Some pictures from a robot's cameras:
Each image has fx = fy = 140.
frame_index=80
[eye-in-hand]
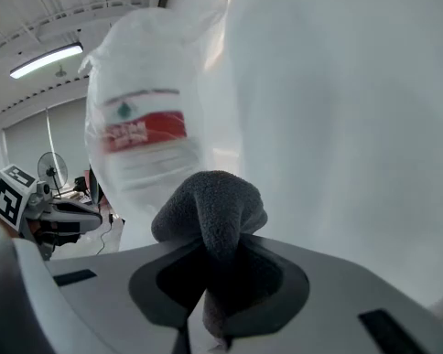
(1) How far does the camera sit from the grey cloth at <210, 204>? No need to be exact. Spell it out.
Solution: eight centimetres
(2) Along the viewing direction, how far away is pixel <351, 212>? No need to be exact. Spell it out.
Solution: twenty-one centimetres
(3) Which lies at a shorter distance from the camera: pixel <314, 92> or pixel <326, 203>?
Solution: pixel <314, 92>
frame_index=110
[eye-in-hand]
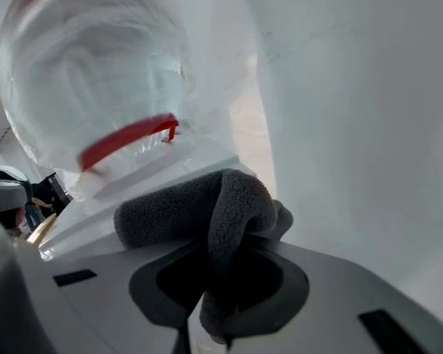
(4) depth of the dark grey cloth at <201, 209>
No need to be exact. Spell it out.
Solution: ten centimetres
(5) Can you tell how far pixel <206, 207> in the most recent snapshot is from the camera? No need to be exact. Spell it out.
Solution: ten centimetres
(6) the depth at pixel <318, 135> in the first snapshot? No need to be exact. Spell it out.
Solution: twenty-four centimetres
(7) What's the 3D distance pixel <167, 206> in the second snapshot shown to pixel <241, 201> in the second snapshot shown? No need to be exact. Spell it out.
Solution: five centimetres
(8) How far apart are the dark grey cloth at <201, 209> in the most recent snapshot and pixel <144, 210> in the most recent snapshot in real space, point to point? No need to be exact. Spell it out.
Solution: four centimetres
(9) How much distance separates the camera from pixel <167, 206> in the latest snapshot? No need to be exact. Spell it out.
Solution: ten centimetres
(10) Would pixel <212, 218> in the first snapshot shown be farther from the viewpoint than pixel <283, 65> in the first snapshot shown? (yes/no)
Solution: no
